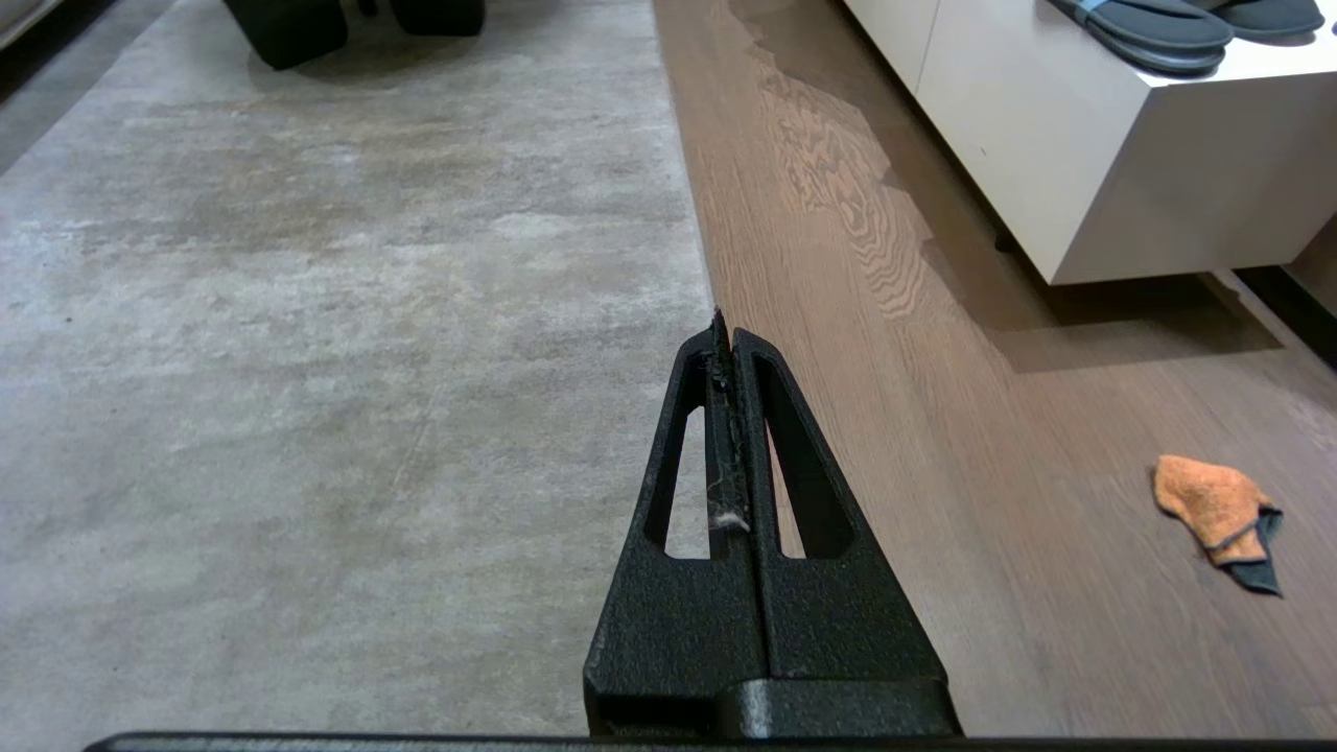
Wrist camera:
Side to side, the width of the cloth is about 10.1 centimeters.
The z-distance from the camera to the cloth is 81.9 centimeters.
